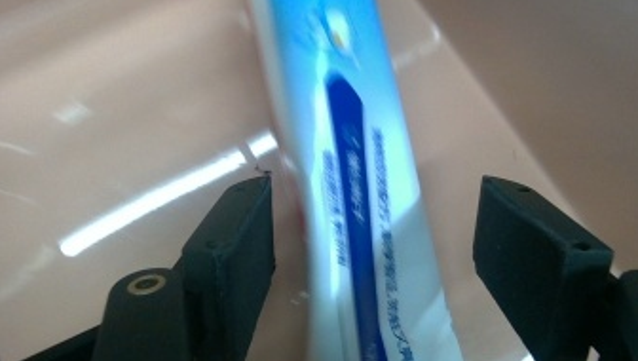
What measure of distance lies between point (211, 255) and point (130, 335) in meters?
0.02

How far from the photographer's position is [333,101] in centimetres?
9.5

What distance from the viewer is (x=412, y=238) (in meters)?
0.10

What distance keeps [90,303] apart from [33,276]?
1.9 centimetres

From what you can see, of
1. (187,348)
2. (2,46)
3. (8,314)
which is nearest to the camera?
(187,348)

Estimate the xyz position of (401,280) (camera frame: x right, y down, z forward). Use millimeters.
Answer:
(19, 22, 92)

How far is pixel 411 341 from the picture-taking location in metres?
0.09

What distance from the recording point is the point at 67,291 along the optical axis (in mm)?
128

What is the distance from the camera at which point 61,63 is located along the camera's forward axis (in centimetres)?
14.5

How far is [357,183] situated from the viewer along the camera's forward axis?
0.10 meters

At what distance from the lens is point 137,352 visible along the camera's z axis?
0.187ft

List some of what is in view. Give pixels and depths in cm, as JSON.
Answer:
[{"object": "blue-white toothpaste tube", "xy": [354, 200], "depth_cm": 9.3}]

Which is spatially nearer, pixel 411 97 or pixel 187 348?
pixel 187 348

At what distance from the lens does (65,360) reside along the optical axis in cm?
6.5

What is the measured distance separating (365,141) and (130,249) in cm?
8.4

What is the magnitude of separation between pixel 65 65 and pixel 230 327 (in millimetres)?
120

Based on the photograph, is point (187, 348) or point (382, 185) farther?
point (382, 185)

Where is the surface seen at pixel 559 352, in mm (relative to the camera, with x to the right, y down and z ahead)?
(43, 31, 71)
